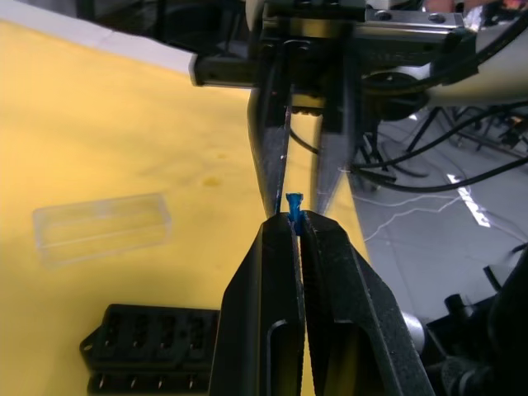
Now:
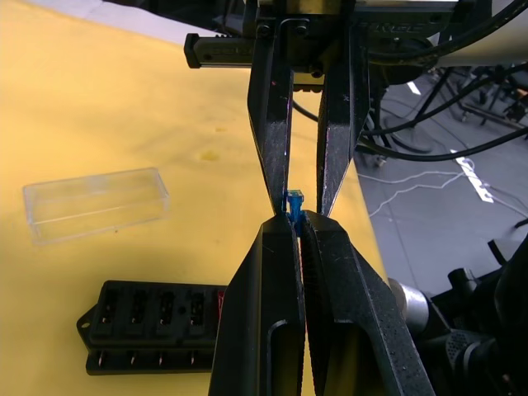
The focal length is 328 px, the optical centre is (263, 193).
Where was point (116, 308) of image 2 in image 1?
[120, 331]
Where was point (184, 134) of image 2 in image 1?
[187, 161]
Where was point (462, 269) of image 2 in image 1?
[458, 295]
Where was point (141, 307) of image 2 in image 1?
[143, 330]
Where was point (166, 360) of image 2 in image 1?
[166, 382]
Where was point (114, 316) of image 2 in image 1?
[116, 339]
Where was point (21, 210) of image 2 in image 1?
[30, 233]
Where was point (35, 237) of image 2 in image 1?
[43, 259]
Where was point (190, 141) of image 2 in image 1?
[193, 167]
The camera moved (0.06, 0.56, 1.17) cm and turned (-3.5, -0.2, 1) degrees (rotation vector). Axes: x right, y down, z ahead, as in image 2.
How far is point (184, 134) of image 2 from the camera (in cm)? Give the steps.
In image 1: (187, 161)
Lens distortion: small
Corrected for the turn = (187, 161) rotated by (3.5, 0.2, -1) degrees = (187, 142)
Parallax in y = 142 − 134 = 8 px, too small to triangulate
Depth ≈ 33.5 cm
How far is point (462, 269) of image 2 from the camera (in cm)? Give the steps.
In image 1: (458, 295)
Lens distortion: small
Corrected for the turn = (458, 295) rotated by (3.5, 0.2, -1) degrees = (458, 270)
Parallax in x = 458 − 462 = -4 px, too small to triangulate
Depth ≈ 54.1 cm
